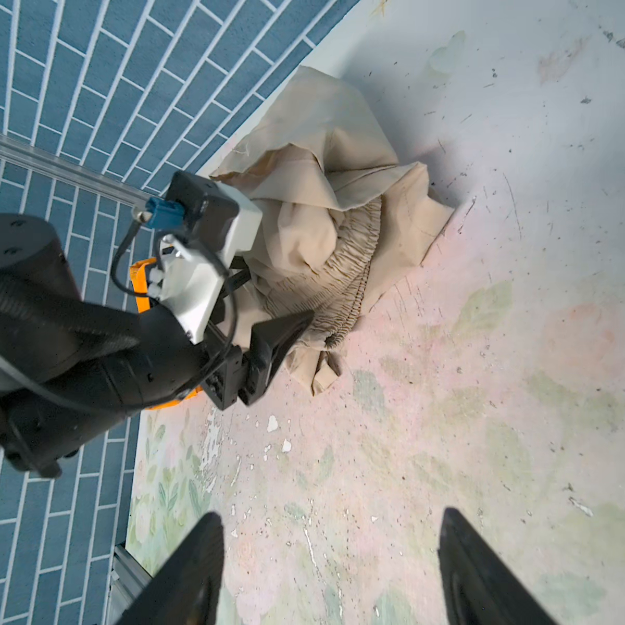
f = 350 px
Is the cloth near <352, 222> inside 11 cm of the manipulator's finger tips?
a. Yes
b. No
b
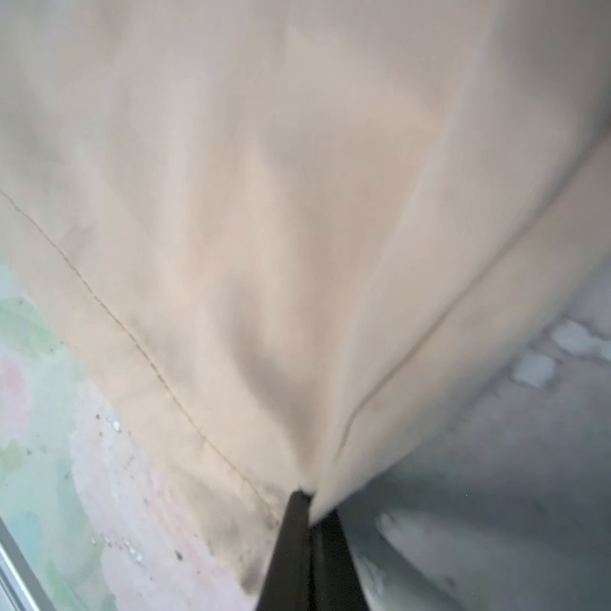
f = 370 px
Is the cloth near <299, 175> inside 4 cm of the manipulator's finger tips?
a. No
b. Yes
a
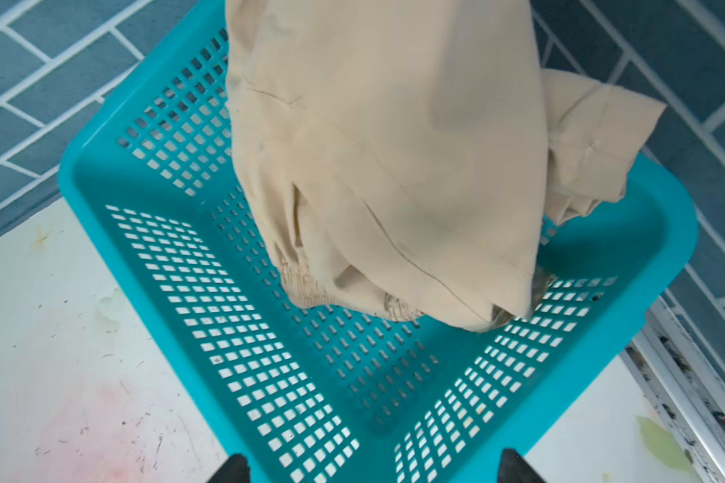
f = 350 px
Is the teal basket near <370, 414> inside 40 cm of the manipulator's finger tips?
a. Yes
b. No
a
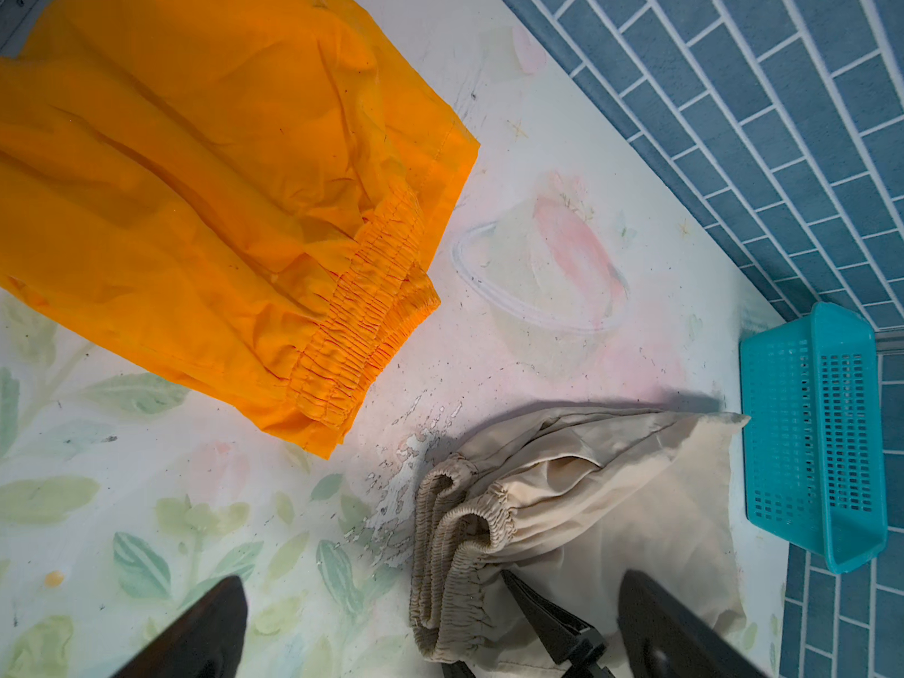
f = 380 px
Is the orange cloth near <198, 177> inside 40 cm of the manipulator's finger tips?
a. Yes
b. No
a
